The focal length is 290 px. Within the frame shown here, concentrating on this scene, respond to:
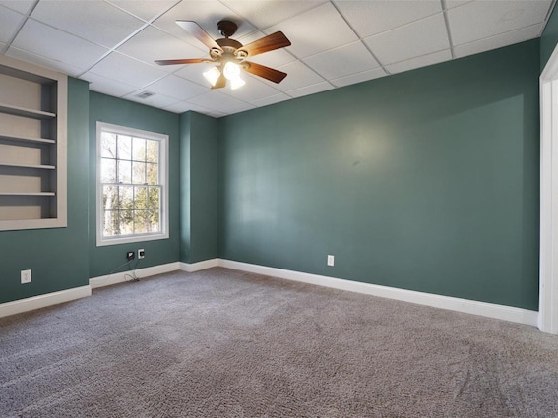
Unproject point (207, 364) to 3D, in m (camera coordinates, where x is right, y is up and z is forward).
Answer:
(-0.50, -1.08, 2.03)

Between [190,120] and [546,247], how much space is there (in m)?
4.55

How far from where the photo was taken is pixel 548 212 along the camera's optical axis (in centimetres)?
253

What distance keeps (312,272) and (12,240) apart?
134 inches

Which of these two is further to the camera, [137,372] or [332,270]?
[332,270]

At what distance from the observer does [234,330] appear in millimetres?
2555

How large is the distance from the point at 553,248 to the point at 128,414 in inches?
130

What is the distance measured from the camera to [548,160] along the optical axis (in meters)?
2.52

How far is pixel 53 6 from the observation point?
2.10 metres

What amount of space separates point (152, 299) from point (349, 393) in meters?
2.46

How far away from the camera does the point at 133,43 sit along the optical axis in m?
2.61

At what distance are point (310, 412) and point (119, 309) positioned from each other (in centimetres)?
235

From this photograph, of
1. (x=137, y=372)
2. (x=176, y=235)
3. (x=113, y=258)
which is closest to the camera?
(x=137, y=372)

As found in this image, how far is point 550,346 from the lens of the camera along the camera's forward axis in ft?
7.57

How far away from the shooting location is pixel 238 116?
15.8 ft

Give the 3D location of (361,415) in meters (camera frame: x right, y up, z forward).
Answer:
(0.44, -1.09, 1.57)

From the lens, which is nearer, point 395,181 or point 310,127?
point 395,181

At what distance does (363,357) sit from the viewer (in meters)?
2.15

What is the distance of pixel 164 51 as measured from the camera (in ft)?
9.05

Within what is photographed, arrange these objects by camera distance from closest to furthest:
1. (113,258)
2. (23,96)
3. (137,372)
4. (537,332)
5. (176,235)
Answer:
(137,372) → (537,332) → (23,96) → (113,258) → (176,235)

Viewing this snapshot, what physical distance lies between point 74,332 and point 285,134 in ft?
11.1

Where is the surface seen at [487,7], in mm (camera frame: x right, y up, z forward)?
(1535, 1488, 2213)

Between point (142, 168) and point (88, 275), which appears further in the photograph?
point (142, 168)
